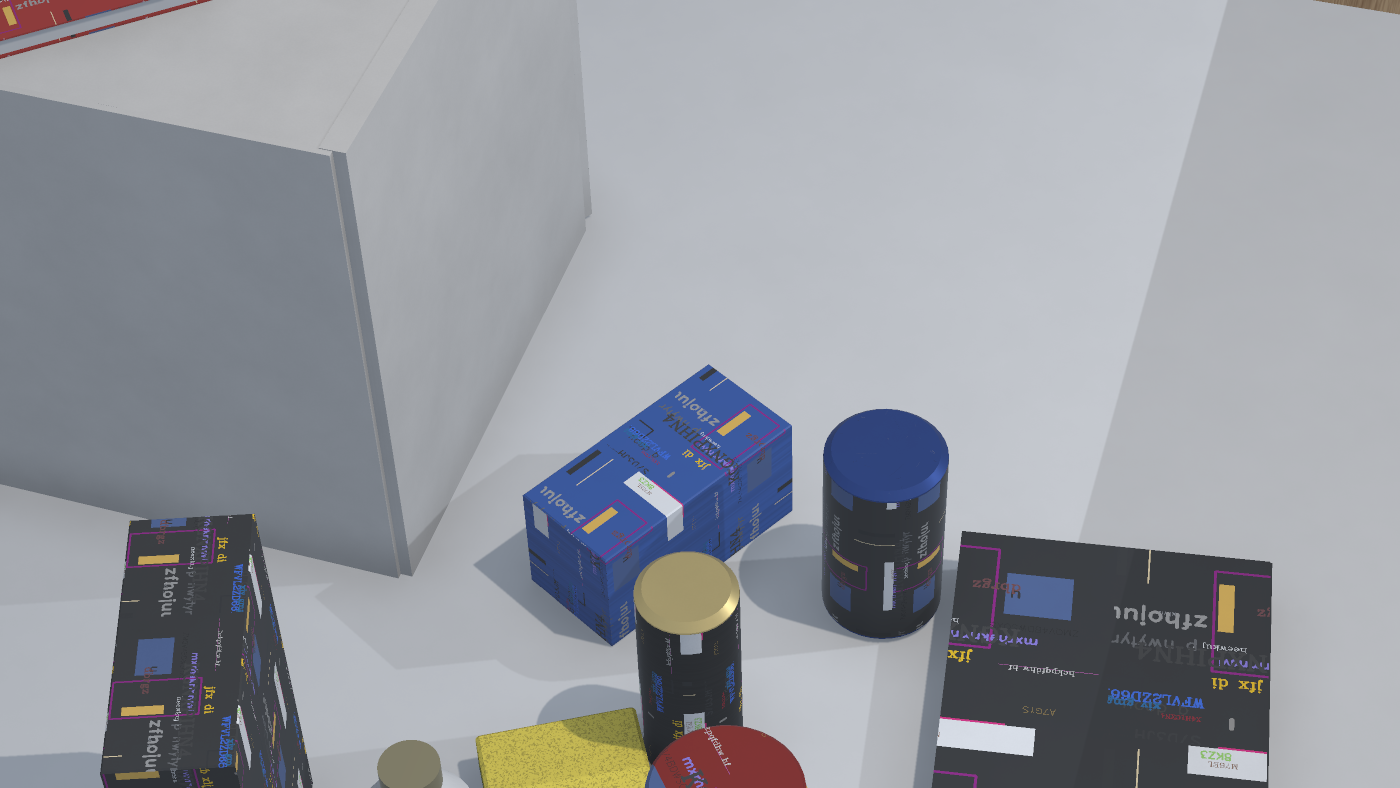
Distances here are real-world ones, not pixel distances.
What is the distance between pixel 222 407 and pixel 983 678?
0.434 meters

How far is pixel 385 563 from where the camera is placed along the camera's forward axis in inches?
61.22

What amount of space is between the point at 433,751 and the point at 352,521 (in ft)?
0.818

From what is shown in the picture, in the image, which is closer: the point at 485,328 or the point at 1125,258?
the point at 485,328

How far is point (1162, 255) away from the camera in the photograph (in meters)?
1.725

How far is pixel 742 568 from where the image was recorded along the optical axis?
1560mm

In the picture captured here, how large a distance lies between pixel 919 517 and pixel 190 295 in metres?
0.397

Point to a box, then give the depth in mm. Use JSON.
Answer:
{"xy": [658, 497], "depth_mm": 1500}

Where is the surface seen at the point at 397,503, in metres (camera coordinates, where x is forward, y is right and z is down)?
(1.517, -0.166, 0.060)

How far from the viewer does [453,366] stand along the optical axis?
61.23 inches

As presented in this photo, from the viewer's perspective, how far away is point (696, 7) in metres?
1.905

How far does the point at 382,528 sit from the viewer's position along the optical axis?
153.2 cm

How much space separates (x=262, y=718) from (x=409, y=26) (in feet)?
1.168

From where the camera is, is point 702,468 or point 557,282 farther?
point 557,282

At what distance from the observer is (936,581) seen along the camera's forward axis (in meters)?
1.508

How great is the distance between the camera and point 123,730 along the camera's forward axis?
1.222m

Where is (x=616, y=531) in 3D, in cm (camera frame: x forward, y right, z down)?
(148.5, -4.5, 7.4)

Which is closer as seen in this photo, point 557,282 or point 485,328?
point 485,328
